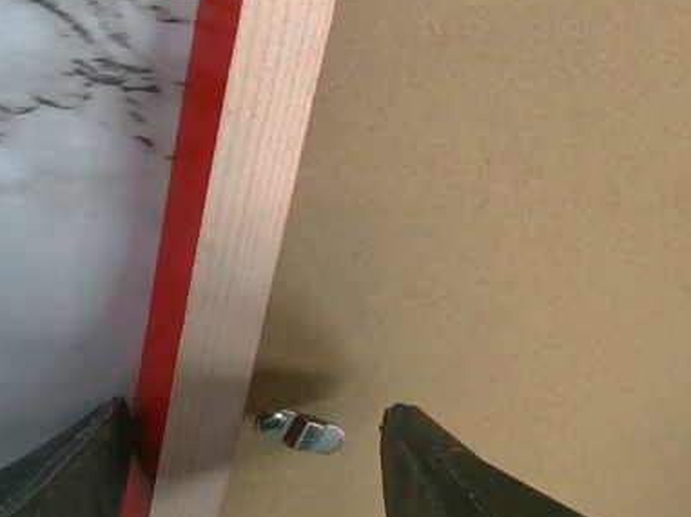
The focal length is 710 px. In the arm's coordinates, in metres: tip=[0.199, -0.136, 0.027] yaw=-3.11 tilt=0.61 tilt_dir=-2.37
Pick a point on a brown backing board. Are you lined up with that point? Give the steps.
Brown backing board: pixel (579, 224)
Where the gripper would land, going straight down: (255, 416)
Error right in the image ~ 0.094 m
Error up in the image ~ 0.026 m
Image right, in the arm's axes = (cos(yaw), sin(yaw)) = (cos(-3.11), sin(-3.11)) = (-1.000, -0.032)
Image up, in the arm's axes = (-sin(yaw), cos(yaw)) = (0.032, -1.000)
Move = error right * image right + error up * image up = 0.094 * (-1.000, -0.032) + 0.026 * (0.032, -1.000) = (-0.093, -0.029) m
Target = tip + move = (0.199, -0.136) + (-0.093, -0.029) = (0.106, -0.165) m
Distance to move = sqrt((-0.093)**2 + (-0.029)**2) = 0.097 m
Lined up (within 0.02 m)? 0.097 >= 0.02, so no
